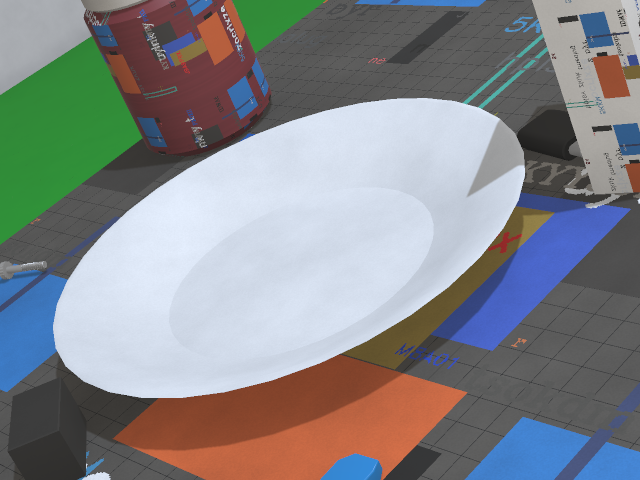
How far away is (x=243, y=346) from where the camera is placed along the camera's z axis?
0.608 metres

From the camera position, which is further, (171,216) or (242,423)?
(171,216)

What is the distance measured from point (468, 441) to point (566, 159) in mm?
184

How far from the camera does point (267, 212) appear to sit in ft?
2.310

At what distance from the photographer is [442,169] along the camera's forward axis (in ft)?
2.169

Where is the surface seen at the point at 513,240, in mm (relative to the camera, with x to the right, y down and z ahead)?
(83, 0, 607)

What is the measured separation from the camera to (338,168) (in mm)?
705

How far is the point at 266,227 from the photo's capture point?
692 millimetres

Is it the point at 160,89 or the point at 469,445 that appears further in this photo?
the point at 160,89

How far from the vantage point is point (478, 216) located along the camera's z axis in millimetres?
605

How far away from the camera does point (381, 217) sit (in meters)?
0.658

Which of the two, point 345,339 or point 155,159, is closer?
point 345,339

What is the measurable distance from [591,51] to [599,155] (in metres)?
0.051

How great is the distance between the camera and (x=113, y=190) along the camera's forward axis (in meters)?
0.808

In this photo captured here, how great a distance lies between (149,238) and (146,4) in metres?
0.138

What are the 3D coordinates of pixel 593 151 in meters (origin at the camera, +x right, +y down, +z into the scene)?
(0.116, -0.038, 0.598)

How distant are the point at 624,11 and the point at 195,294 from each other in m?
0.238
